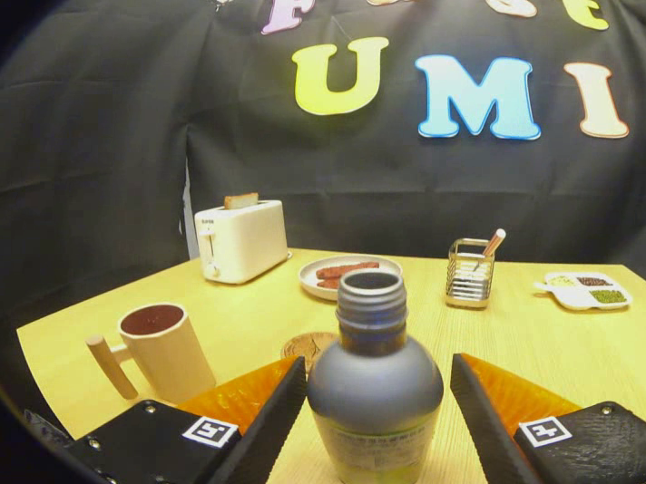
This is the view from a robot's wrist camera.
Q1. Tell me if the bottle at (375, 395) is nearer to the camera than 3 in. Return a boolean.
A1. False

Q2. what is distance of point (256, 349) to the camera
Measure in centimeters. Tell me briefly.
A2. Point (256, 349) sits 35.0 cm from the camera.

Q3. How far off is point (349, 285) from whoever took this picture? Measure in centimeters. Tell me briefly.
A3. From where the picture was taken, point (349, 285) is about 11.4 cm away.

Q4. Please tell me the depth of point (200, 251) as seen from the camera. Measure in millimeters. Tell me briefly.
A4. The depth of point (200, 251) is 620 mm.

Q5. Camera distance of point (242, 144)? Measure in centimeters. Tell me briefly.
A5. Looking through the camera, point (242, 144) is about 96.9 cm away.

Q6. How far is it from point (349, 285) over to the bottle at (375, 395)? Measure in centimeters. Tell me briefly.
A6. The Euclidean distance from point (349, 285) to the bottle at (375, 395) measures 5.1 cm.

